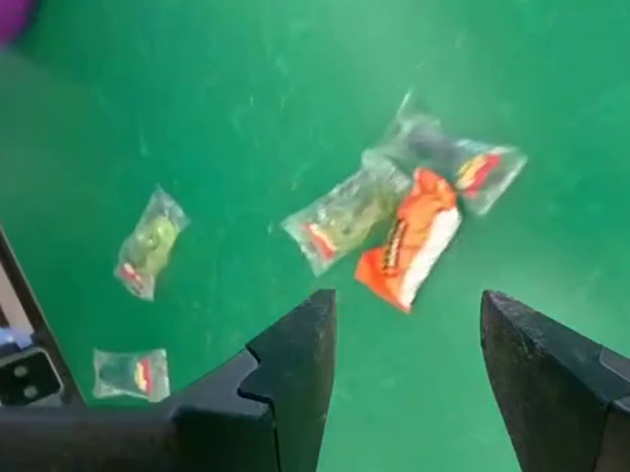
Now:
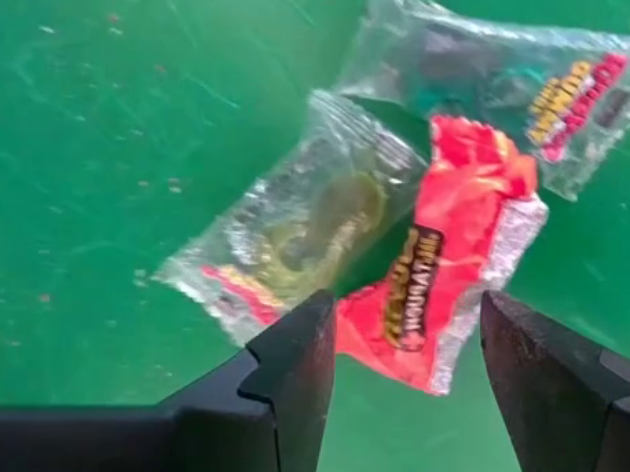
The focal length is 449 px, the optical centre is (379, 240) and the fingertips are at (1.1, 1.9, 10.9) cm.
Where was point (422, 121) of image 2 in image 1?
[414, 170]
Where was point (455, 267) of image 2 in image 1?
[412, 240]
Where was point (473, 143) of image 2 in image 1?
[431, 183]
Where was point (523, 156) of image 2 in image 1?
[451, 192]
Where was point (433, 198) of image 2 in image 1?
[408, 206]
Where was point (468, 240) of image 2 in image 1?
[419, 227]
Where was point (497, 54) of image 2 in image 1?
[446, 146]
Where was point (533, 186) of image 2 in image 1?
[451, 206]
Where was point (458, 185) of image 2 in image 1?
[420, 201]
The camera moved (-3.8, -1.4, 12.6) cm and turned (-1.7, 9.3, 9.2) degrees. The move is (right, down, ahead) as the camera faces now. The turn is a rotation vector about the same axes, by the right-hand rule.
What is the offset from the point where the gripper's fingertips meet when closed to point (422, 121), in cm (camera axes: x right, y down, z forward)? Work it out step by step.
In image 1: (414, 170)
Lens distortion: small
With the camera's turn undone = (414, 170) rotated by (1.7, -9.3, -9.2) degrees = (328, 157)
Disparity in x = 328 - 422 = -94 px
Pixels from centre = 328 - 379 = -51 px
Depth = (focal length · move right - pixels from centre · move ahead) / disparity = (449 · (-3.8) - (-51) · 12.6) / (-94) = (-1706.2 - (-642.6)) / (-94) = -1063.6 / (-94) = 11.3 cm
Right of the camera = (x - centre x) · depth / focal length = (422 - 379) · 11.3 / 449 = 1.1 cm
Down from the camera = (y - centre y) · depth / focal length = (121 - 240) · 11.3 / 449 = -3.0 cm
Offset = (right, down, depth) - fingertips = (1.1, -3.0, 11.3) - (1.1, 1.9, 10.9) = (0.0, -4.9, 0.4) cm
Between the fingers? no
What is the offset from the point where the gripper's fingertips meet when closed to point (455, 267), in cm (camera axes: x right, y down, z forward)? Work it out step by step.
In image 1: (412, 240)
Lens distortion: small
With the camera's turn undone = (412, 240) rotated by (1.7, -9.3, -9.2) degrees = (338, 227)
Disparity in x = 338 - 455 = -117 px
Pixels from centre = 338 - 379 = -41 px
Depth = (focal length · move right - pixels from centre · move ahead) / disparity = (449 · (-3.8) - (-41) · 12.6) / (-117) = (-1706.2 - (-516.6)) / (-117) = -1189.6 / (-117) = 10.2 cm
Right of the camera = (x - centre x) · depth / focal length = (455 - 379) · 10.2 / 449 = 1.7 cm
Down from the camera = (y - centre y) · depth / focal length = (267 - 240) · 10.2 / 449 = 0.6 cm
Offset = (right, down, depth) - fingertips = (1.7, 0.6, 10.2) - (1.1, 1.9, 10.9) = (0.6, -1.3, -0.7) cm
Between the fingers? maybe
